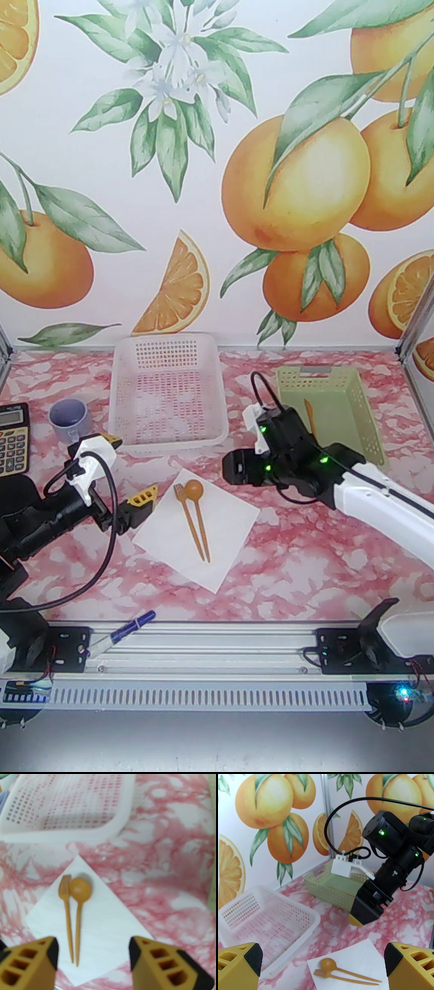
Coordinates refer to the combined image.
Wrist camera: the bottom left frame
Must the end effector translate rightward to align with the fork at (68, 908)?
No
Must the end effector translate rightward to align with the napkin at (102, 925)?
Yes
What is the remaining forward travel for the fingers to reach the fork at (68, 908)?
136 millimeters
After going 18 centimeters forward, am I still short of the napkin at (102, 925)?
No
